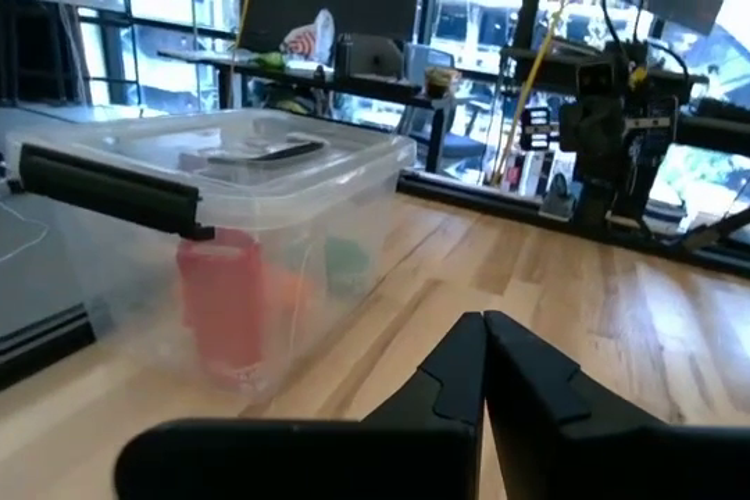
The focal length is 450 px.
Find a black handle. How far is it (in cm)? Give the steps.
Position in the image: (127, 195)
Edges: (111, 215), (124, 170)
Size in pixels = √((124 - 111)² + (215 - 170)²) = 47 px
Actual size ≈ 2.6 cm
Distance from the camera = focal length · actual size / size in pixels = 450 · 2.6 / 47 = 24.9 cm
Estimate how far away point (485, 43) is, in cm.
327.2
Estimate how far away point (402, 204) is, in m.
0.77
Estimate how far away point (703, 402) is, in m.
0.39
